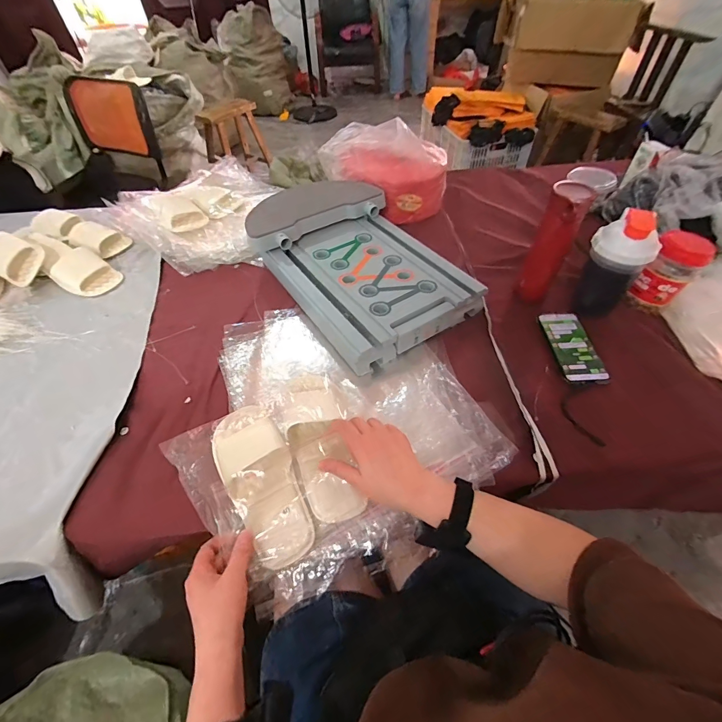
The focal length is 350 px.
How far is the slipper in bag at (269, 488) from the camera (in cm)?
48.0
